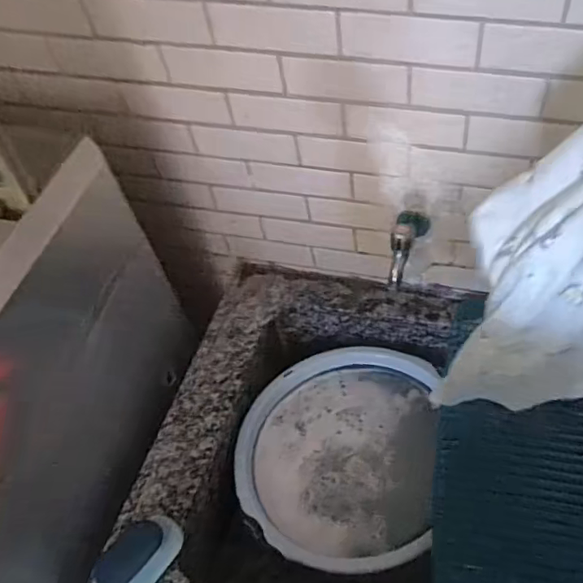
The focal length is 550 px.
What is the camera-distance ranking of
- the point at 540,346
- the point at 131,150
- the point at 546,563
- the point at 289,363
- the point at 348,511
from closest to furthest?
the point at 540,346, the point at 546,563, the point at 348,511, the point at 131,150, the point at 289,363

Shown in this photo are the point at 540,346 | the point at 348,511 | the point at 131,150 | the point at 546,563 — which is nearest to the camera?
the point at 540,346

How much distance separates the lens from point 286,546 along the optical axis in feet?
2.402

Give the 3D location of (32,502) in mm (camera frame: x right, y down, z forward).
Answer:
(-292, 246, 652)

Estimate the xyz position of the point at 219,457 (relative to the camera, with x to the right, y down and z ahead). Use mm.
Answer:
(-102, 246, 799)

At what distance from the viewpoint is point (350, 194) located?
0.804m

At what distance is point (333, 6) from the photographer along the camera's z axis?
62.8cm

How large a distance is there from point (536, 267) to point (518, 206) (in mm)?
50

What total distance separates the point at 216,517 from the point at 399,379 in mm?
357

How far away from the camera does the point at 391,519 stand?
2.475ft

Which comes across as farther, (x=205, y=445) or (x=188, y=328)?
(x=188, y=328)

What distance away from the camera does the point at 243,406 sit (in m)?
0.872

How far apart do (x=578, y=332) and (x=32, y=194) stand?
0.557 m

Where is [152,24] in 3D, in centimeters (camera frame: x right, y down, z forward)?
(-15.2, -29.9, 72.5)

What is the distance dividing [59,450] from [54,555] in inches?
5.14

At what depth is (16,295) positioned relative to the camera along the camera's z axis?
1.917ft

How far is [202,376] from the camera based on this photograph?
0.847m

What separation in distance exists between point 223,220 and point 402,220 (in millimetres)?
306

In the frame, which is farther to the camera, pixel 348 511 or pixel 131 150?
pixel 131 150

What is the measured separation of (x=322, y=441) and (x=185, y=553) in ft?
0.830

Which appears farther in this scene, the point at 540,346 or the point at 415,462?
the point at 415,462

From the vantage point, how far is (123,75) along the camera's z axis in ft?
2.583

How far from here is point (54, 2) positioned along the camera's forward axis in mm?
754
